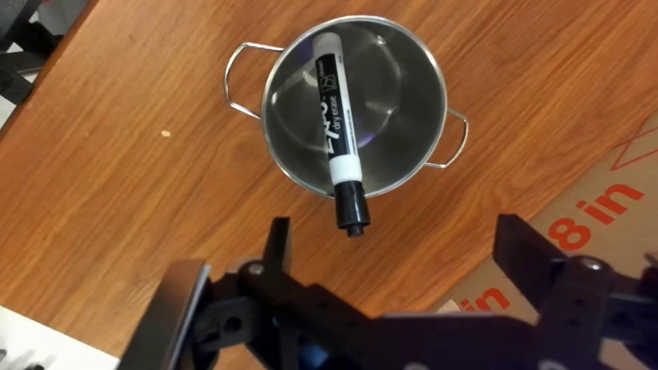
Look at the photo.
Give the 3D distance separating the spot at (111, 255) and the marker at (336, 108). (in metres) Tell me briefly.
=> Close to 0.206 m.
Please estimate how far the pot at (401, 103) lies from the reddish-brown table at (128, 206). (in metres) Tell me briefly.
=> Approximately 0.201 m.
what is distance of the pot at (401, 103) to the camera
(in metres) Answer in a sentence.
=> The depth is 0.244 m.
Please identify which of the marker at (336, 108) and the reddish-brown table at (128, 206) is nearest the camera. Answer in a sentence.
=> The marker is nearer the lens.
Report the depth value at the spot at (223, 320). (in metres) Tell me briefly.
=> Somewhere near 0.106 m.
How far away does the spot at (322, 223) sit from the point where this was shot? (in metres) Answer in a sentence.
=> The depth is 0.295 m.
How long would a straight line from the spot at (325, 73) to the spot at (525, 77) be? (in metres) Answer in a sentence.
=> That's roughly 0.156 m.
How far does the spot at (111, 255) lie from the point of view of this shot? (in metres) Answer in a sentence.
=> I'd say 0.278 m.
